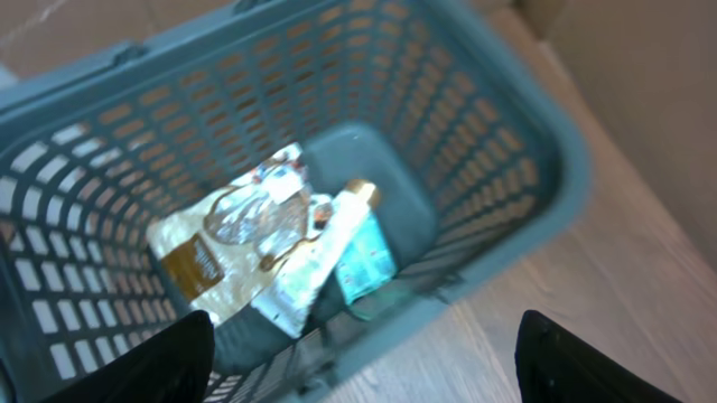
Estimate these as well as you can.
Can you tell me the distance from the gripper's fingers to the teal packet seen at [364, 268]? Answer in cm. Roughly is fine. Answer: 38 cm.
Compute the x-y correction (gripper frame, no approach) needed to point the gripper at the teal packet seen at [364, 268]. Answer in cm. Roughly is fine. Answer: Right: 1 cm, down: 21 cm.
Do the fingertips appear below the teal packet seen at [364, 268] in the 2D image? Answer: Yes.
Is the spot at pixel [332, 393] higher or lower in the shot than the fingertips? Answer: Lower.
